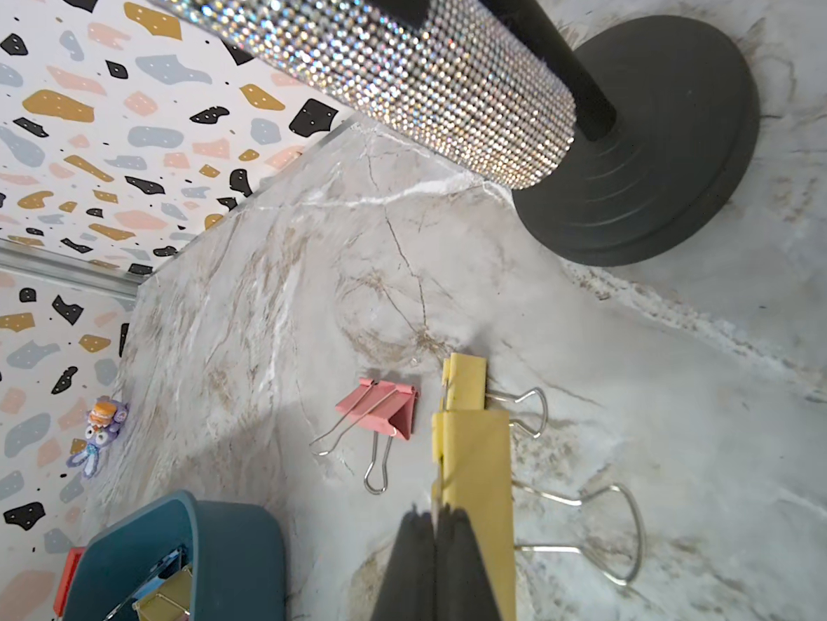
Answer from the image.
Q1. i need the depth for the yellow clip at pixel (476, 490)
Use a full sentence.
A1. The yellow clip at pixel (476, 490) appears at a camera distance of 0.119 m.

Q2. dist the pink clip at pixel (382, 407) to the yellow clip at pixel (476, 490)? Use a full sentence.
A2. As the crow flies, the pink clip at pixel (382, 407) to the yellow clip at pixel (476, 490) is 0.160 m.

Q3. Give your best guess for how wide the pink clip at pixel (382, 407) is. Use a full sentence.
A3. In reality, the pink clip at pixel (382, 407) is 0.030 m wide.

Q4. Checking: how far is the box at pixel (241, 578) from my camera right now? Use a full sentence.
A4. Along the camera's viewing axis, the box at pixel (241, 578) is 0.279 m out.

